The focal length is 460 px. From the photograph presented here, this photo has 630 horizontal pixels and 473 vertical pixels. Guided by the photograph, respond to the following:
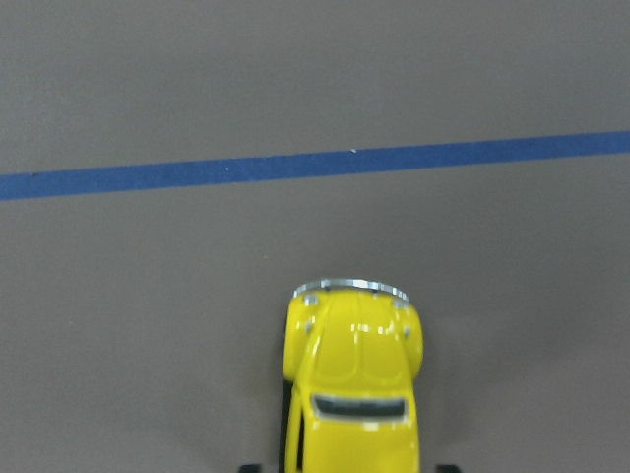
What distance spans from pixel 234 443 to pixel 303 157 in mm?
112

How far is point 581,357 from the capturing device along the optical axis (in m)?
0.184

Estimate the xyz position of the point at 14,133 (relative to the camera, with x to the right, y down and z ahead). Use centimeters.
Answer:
(-11.7, -4.1, 17.8)

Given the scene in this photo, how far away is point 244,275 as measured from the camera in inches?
6.94

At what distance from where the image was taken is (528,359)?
0.182 metres

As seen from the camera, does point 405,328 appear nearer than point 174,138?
Yes

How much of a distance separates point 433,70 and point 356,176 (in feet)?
0.200

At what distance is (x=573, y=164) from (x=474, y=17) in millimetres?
80

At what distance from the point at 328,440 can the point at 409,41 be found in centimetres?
16.6

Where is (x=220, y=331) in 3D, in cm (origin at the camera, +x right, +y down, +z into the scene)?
(-3.6, 3.5, 17.1)

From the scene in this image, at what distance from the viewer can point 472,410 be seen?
0.576 ft

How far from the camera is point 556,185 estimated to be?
198mm

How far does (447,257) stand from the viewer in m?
0.186

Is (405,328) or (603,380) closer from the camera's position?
(405,328)

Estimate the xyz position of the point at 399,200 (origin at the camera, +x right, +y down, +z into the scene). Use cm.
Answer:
(3.5, -1.6, 18.9)

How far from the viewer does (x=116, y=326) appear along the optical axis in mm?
168

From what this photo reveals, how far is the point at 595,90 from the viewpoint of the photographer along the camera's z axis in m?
0.209

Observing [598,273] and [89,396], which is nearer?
[89,396]

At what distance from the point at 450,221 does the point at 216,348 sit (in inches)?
4.19

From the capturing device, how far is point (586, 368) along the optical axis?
0.184 meters

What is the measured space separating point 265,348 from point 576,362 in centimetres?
12.5
